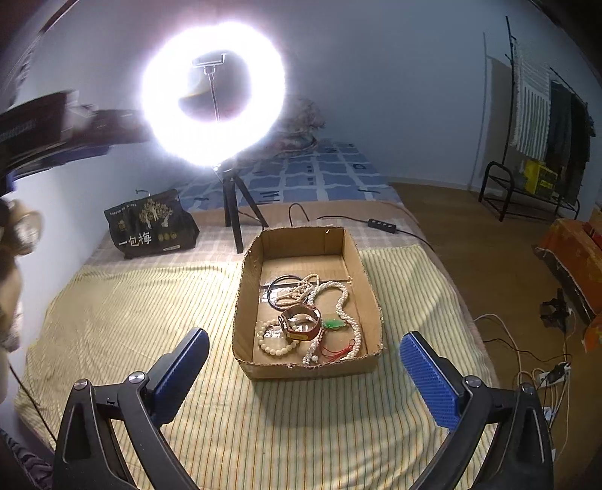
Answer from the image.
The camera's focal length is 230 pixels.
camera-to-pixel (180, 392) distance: 7.4 centimetres
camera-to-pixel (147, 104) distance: 29.5 centimetres
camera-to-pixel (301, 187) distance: 81.0 centimetres
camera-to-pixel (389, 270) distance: 41.2 centimetres
